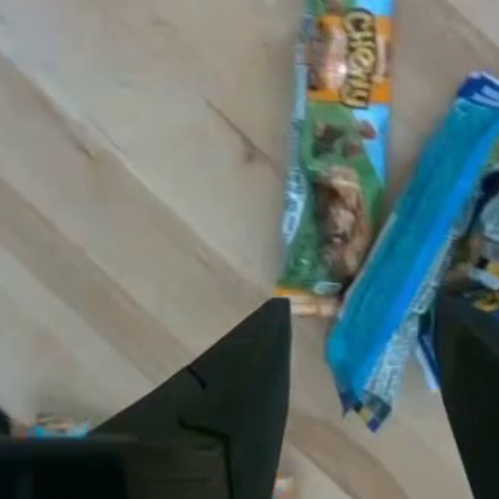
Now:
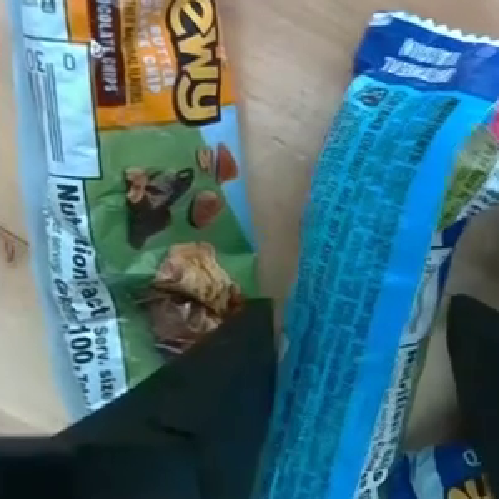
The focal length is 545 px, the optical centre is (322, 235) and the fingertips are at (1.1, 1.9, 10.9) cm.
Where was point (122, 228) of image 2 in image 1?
[316, 148]
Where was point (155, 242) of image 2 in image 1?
[324, 157]
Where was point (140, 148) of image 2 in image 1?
[324, 112]
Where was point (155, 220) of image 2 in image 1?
[325, 147]
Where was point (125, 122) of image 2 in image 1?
[317, 99]
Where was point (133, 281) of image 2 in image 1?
[311, 174]
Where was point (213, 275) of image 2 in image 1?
[350, 183]
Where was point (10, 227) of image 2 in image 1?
[254, 141]
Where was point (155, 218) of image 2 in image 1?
[326, 147]
